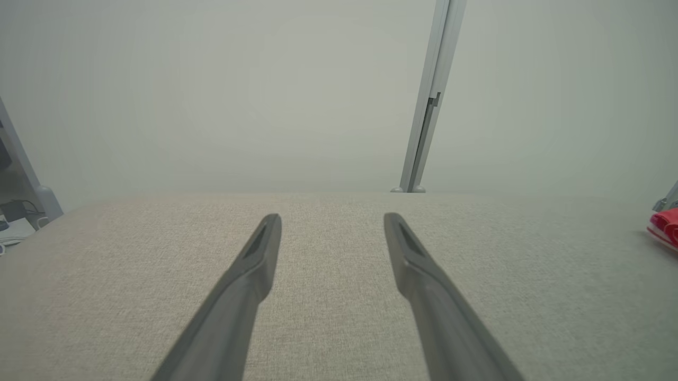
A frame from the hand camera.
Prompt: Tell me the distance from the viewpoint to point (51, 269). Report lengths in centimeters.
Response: 25.1cm

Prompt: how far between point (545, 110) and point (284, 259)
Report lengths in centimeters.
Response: 84.3cm

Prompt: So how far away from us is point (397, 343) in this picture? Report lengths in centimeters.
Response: 20.0cm

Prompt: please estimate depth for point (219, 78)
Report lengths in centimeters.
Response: 59.8cm

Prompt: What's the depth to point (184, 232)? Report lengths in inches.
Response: 12.4in

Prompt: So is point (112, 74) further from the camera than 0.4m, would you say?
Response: yes

